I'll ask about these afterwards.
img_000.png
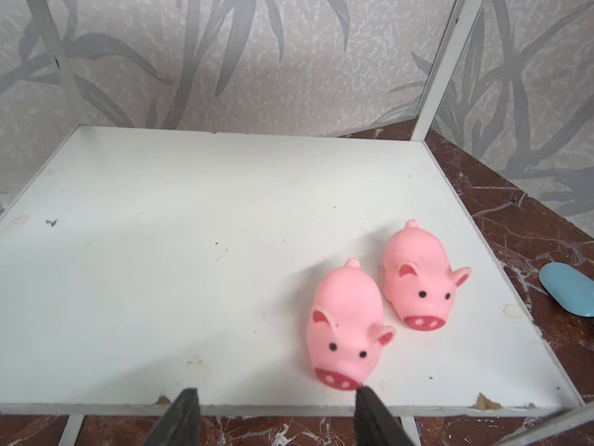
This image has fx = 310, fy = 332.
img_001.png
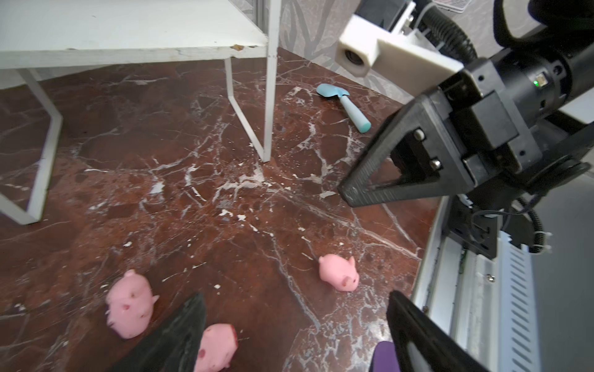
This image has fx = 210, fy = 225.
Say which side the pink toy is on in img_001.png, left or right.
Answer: Left.
